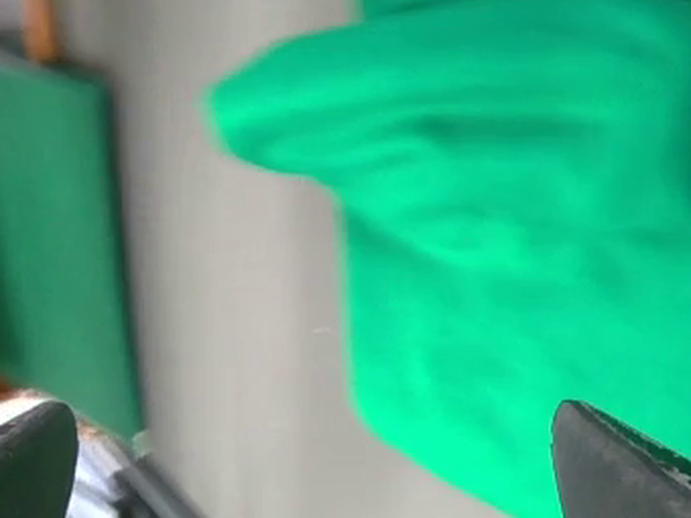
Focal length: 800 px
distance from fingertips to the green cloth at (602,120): 135 mm
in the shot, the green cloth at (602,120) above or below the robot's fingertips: above
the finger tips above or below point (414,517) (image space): above
